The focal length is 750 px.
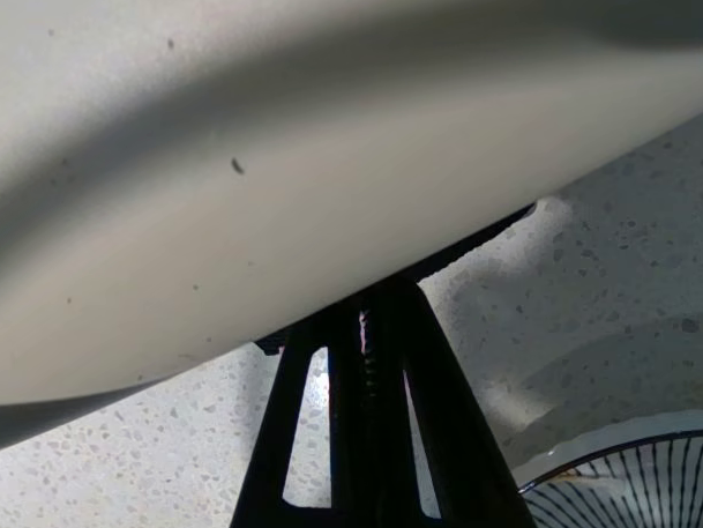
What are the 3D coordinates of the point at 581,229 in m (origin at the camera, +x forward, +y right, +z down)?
(0.227, 0.067, -0.010)

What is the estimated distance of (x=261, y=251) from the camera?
0.199 feet

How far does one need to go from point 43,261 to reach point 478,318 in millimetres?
194

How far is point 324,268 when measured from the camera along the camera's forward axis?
64 mm

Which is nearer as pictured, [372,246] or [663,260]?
[372,246]

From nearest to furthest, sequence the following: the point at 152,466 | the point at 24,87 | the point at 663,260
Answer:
the point at 24,87 < the point at 663,260 < the point at 152,466

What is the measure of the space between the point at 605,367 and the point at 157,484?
165 mm

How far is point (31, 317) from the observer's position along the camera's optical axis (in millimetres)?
62

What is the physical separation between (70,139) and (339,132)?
1.9cm

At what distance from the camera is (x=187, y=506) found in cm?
27.8

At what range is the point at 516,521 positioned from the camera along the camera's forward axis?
0.264 feet

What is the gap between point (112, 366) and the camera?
6.7 centimetres

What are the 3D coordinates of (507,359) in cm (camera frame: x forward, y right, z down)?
(24.5, 5.0, 3.1)

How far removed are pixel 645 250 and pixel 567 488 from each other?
0.079m

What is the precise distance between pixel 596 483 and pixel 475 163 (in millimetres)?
211

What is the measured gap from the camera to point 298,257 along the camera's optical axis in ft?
0.203

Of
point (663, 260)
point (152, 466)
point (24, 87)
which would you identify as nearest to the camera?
point (24, 87)

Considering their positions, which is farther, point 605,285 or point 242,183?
point 605,285

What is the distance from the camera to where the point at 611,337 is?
239 mm

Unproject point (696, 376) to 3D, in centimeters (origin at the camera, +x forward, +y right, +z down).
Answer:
(24.1, 10.7, 3.5)

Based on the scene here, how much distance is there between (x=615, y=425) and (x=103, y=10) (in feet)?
0.693

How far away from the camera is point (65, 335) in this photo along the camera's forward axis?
0.209 ft

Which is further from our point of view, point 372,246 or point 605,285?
point 605,285
